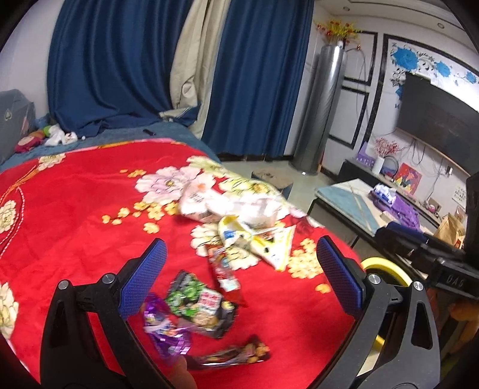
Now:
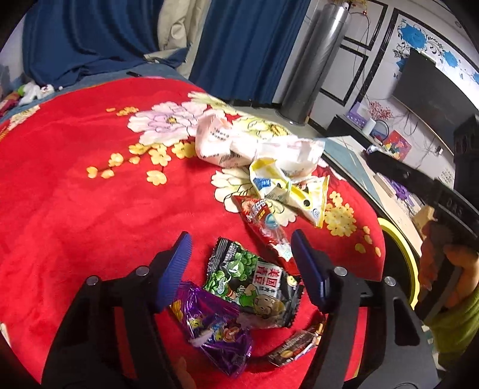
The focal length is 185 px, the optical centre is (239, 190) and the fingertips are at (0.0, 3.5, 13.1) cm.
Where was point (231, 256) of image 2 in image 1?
[186, 282]
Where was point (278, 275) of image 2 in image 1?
[217, 299]
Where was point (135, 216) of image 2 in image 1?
[130, 252]
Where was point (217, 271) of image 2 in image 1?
[175, 291]
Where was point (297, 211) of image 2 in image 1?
[259, 257]
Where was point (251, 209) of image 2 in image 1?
[213, 254]
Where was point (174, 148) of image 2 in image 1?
[166, 207]
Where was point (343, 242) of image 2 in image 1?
[303, 283]
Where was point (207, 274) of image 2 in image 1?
[168, 292]
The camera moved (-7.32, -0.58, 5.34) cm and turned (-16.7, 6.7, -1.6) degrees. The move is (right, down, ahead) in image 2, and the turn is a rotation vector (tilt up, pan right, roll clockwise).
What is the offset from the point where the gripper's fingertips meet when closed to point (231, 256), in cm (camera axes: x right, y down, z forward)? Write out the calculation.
Same point in image 1: (186, 282)
Lens distortion: too large to triangulate
Depth by eye ≈ 13.3 cm
Right of the camera ≈ -0.6 cm
Down from the camera ≈ 5.0 cm
Offset = (right, down, depth) − fingertips = (-0.6, 5.0, 13.3) − (0.0, 3.5, 13.1) = (-0.6, 1.5, 0.2) cm
Would the fingertips close on that exact spot? maybe
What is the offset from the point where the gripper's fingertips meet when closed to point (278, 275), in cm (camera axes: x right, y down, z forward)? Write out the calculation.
Same point in image 1: (217, 299)
Lens distortion: too large to triangulate
Depth by eye ≈ 12.5 cm
Right of the camera ≈ 2.9 cm
Down from the camera ≈ 6.3 cm
Offset = (right, down, depth) − fingertips = (2.9, 6.3, 12.5) − (0.0, 3.5, 13.1) = (2.9, 2.8, -0.6) cm
Would the fingertips close on that exact spot? no
